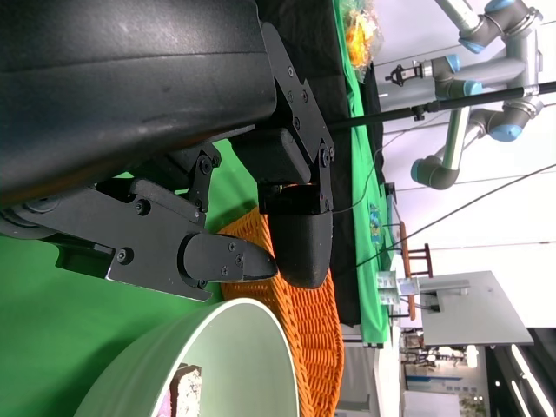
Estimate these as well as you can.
- For this image, determine the depth of pixel (x=446, y=286).
- 1489 millimeters
- What's the camera depth reading for pixel (x=455, y=234)?
- 1972 millimeters
- What's the camera's distance to pixel (x=366, y=104)?
- 1140 millimeters
- i need the depth for pixel (x=157, y=365)
- 165 millimeters
- So how far away from us is pixel (x=9, y=241) in this picture?
- 186 millimeters
